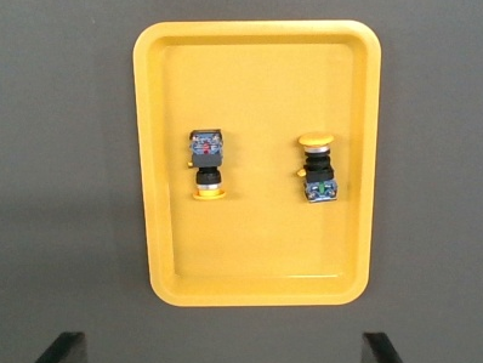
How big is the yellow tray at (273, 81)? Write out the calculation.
Real size ≈ 33.0 cm
Opposite edges: (257, 22), (257, 305)
Apparent size = 305 - 22 = 283 px
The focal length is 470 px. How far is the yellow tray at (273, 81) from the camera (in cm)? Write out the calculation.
Distance from the camera = focal length · real size / apparent size = 470 · 33.0 / 283 = 54.8 cm
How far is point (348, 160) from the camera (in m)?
0.55
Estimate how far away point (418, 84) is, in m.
0.53
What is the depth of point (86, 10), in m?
0.52
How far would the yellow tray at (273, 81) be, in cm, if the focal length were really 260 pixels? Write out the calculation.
Distance from the camera = focal length · real size / apparent size = 260 · 33.0 / 283 = 30.3 cm
